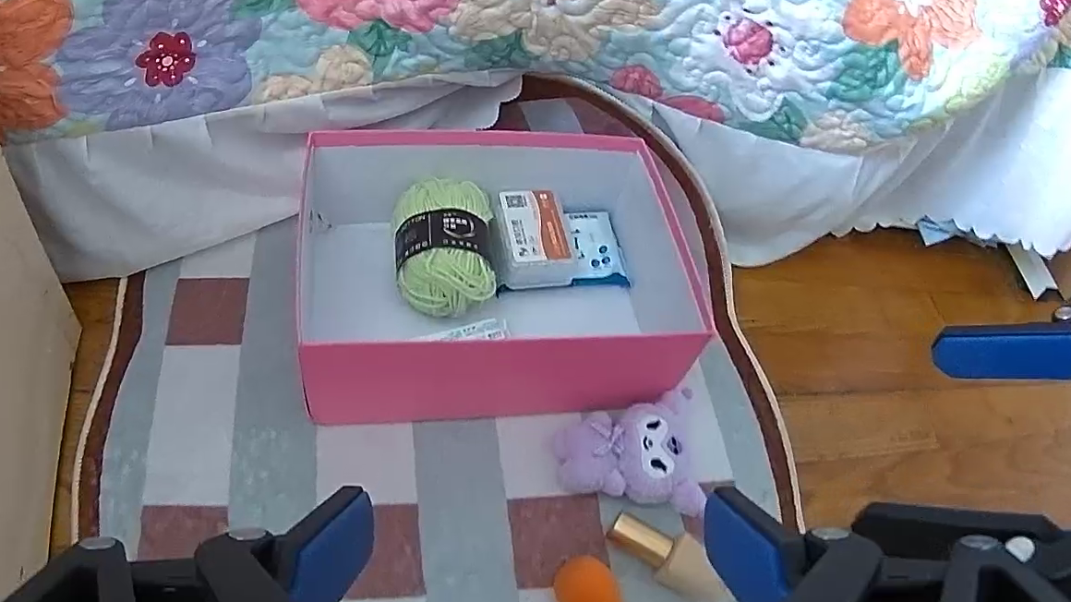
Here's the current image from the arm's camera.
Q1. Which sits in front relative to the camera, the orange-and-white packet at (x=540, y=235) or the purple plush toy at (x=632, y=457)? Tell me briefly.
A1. Looks like the purple plush toy.

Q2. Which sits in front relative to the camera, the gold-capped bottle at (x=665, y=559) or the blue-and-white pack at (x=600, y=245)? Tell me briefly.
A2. Looks like the gold-capped bottle.

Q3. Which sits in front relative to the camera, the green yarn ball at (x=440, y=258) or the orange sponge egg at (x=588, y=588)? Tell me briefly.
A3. Looks like the orange sponge egg.

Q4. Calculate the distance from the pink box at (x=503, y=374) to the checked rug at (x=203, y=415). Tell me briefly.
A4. ~22.3cm

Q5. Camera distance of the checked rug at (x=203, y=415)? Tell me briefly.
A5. Roughly 46.0cm.

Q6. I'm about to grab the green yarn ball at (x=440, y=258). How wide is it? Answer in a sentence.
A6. That'd be about 7.0cm.

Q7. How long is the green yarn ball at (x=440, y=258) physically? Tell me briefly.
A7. Approximately 11.4cm.

